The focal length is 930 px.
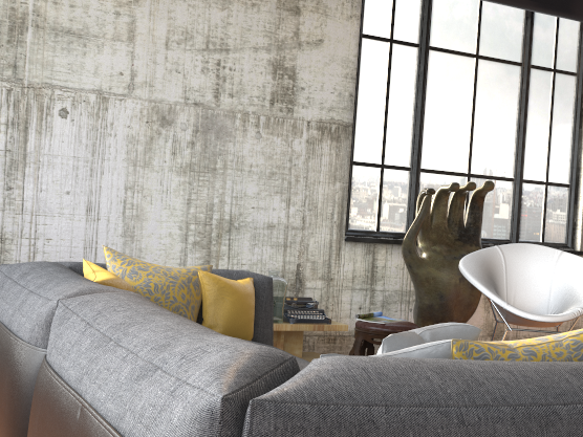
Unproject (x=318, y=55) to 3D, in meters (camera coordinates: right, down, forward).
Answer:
(0.21, -1.27, 7.19)

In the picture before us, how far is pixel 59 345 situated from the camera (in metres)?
2.57

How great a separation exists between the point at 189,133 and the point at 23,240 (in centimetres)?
139

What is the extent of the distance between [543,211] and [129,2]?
418 cm

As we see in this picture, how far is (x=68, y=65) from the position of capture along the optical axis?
6.33 metres

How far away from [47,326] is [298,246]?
4.41 m

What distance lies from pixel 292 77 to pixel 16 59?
6.71 ft

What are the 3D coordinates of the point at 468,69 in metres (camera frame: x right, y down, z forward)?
(1.53, -1.29, 7.98)

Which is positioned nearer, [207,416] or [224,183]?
[207,416]

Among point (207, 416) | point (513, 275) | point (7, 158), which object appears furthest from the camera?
point (513, 275)

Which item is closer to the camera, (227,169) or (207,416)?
(207,416)

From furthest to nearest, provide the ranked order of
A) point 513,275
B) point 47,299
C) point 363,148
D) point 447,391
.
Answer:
1. point 363,148
2. point 513,275
3. point 47,299
4. point 447,391

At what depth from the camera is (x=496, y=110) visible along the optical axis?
814 cm

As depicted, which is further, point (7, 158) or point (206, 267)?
point (7, 158)

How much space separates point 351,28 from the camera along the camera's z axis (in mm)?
7320

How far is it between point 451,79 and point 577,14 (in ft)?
4.50

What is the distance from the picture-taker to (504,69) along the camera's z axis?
26.8ft

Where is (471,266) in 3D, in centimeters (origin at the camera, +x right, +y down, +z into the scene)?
(125, 33, 641)

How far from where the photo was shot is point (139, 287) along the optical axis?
3.88 m

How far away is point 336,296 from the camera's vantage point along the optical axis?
289 inches

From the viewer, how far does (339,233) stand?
7.34 meters

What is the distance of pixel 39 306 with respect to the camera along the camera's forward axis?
3006mm

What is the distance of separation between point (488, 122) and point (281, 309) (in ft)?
9.23
